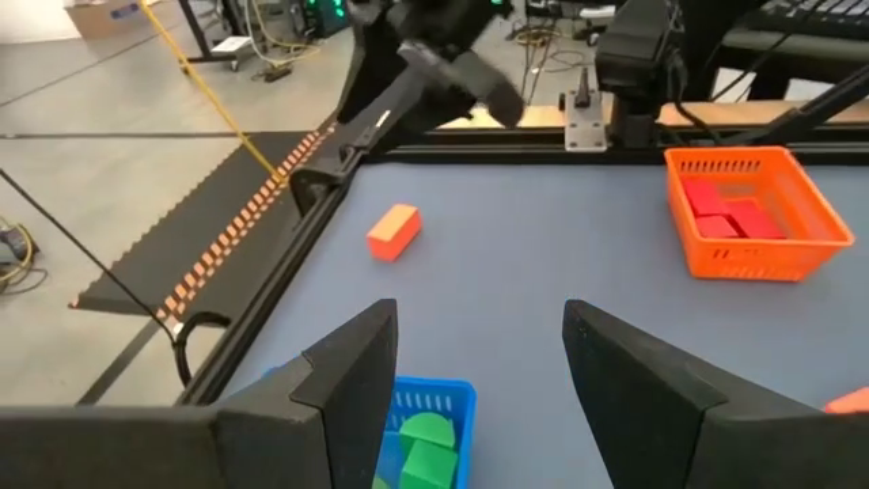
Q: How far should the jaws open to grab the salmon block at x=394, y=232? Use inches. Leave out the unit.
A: 1.7
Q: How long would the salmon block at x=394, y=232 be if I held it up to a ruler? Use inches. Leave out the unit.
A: 2.9
